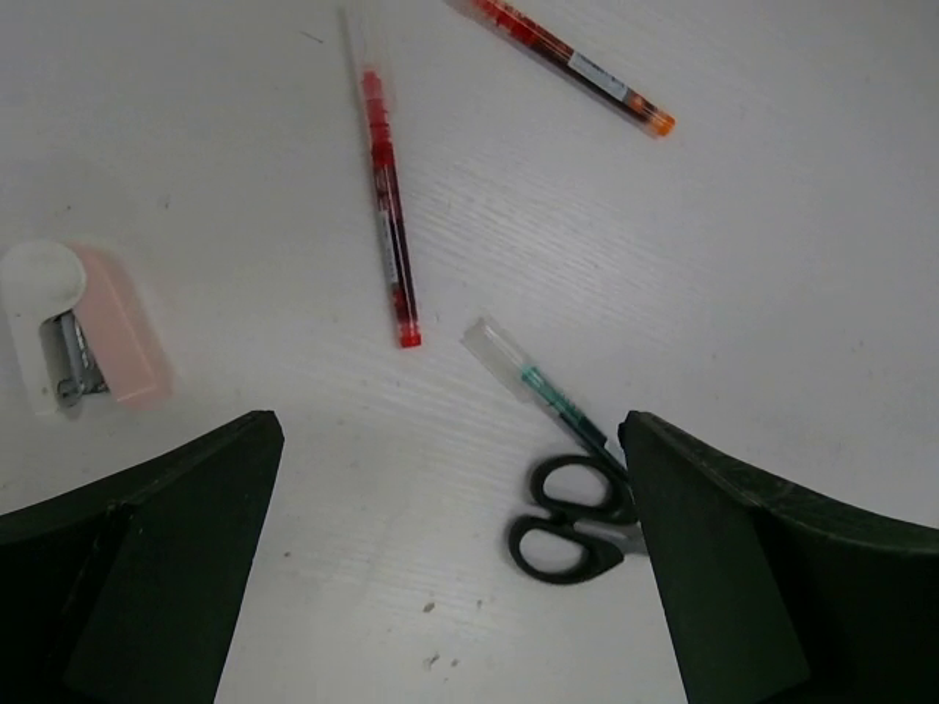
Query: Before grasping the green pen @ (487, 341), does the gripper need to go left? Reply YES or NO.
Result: NO
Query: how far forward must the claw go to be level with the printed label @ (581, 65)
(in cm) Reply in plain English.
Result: In the pointing direction, the distance still to close between the jaws and the printed label @ (581, 65) is 18 cm.
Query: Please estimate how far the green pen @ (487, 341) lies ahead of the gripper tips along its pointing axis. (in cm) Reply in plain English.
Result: Along where the gripper points, the separation between its tips and the green pen @ (487, 341) is 9 cm.
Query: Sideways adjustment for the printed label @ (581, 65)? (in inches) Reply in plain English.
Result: For the fingers to line up with the printed label @ (581, 65), the hand should shift 2 in right.
